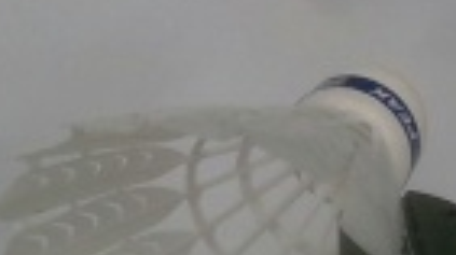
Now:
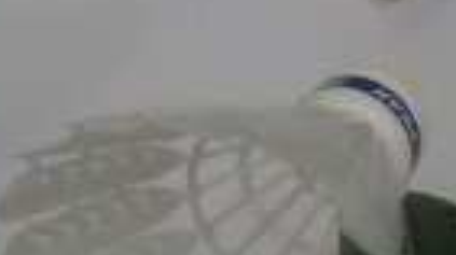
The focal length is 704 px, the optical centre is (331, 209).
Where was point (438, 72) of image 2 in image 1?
[374, 54]
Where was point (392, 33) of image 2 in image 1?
[316, 11]
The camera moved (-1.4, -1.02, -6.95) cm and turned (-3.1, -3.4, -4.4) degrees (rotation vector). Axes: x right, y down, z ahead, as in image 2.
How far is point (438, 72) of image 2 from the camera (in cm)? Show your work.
Same point in image 1: (374, 54)
Lens distortion: small
Corrected for the turn = (374, 54) rotated by (3.1, 3.4, 4.4) degrees = (430, 18)
Shift in y = 18 - 72 = -54 px
Pixels from centre = 18 - 209 = -191 px
Depth = (focal length * move down - pixels from centre * move ahead) / shift = (704 * (-1.02) - (-191) * (-6.95)) / (-54) = (-718.08 - 1327.45) / (-54) = -2045.53 / (-54) = 37.9 cm
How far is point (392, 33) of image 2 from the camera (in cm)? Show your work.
Same point in image 1: (316, 11)
Lens distortion: small
Corrected for the turn = (316, 11) rotated by (3.1, 3.4, 4.4) degrees = (375, -30)
Shift in y = -30 - 33 = -63 px
Pixels from centre = -30 - 209 = -239 px
Depth = (focal length * move down - pixels from centre * move ahead) / shift = (704 * (-1.02) - (-239) * (-6.95)) / (-63) = (-718.08 - 1661.05) / (-63) = -2379.13 / (-63) = 37.8 cm
